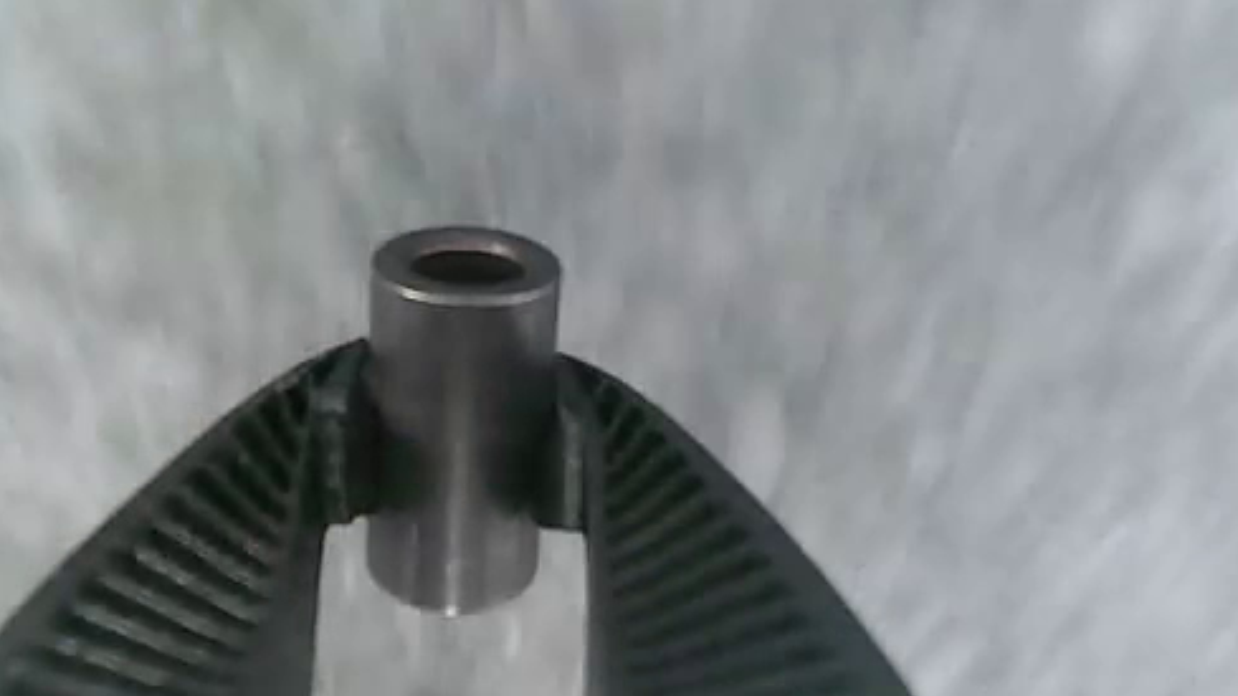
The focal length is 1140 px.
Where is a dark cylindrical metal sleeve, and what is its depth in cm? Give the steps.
Pixel: (464, 299)
Edges: (453, 613), (467, 229)
Apparent size = √((467 − 453)² + (613 − 229)²) = 384 px
Physical size ≈ 3.8 cm
Depth = focal length × physical size ÷ apparent size = 1140 × 3.8 ÷ 384 = 11.3 cm
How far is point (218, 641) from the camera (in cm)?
8.6
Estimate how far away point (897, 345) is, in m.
0.149
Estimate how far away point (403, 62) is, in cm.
13.6
